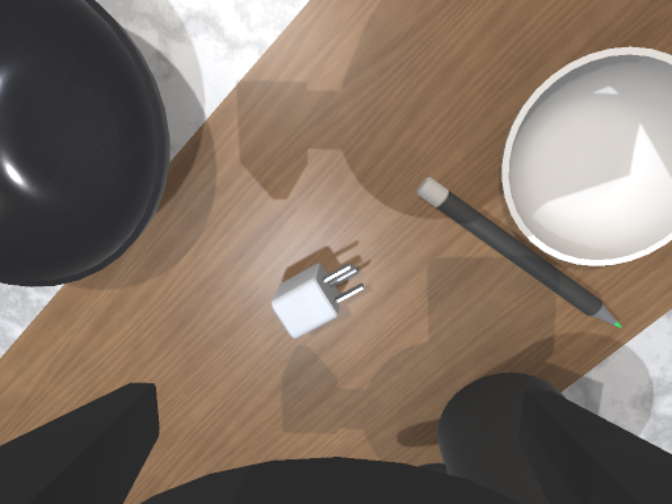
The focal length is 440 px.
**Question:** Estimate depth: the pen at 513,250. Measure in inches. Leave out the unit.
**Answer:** 9.1

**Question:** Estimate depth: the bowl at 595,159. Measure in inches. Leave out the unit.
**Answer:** 8.8

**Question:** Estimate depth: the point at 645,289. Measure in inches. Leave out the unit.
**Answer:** 9.6

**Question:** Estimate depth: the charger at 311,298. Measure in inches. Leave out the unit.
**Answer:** 8.6

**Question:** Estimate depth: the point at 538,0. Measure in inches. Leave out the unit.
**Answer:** 8.3

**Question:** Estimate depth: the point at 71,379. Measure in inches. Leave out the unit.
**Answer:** 10.8

